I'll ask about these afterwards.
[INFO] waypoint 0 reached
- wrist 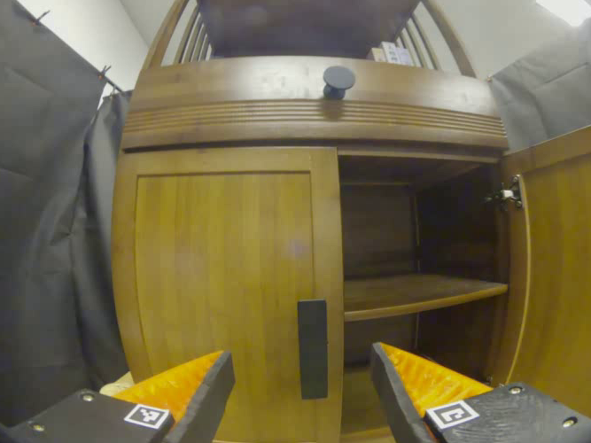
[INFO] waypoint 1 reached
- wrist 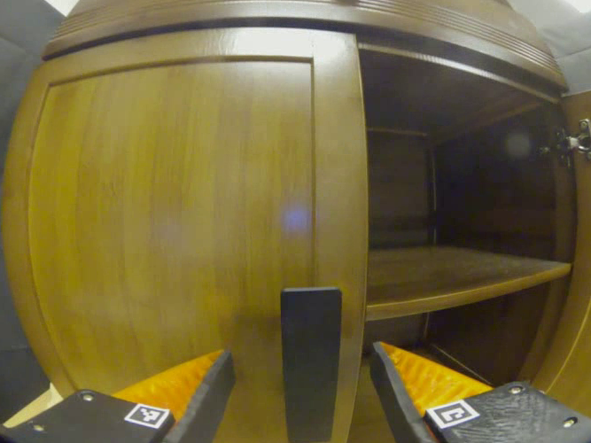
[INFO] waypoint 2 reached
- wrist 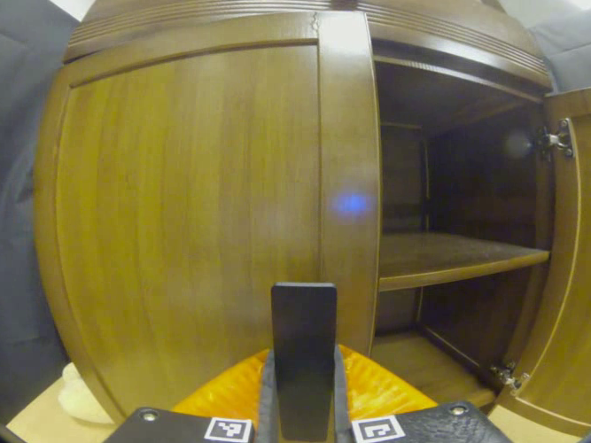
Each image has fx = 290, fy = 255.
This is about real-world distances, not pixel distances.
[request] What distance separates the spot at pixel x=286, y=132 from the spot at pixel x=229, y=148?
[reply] 4.4 centimeters.
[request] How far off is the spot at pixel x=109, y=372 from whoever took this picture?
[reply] 22.4 centimeters.
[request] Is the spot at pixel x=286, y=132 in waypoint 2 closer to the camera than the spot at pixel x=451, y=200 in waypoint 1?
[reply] Yes.
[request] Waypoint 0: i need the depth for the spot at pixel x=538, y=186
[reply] 27.7 centimeters.
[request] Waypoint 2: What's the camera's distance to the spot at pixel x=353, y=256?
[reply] 19.6 centimeters.
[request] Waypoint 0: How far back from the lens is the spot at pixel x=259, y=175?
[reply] 32.6 centimeters.
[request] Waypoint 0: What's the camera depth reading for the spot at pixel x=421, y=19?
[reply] 49.4 centimeters.
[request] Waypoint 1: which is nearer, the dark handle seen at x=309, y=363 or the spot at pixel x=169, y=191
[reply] The dark handle seen at x=309, y=363.
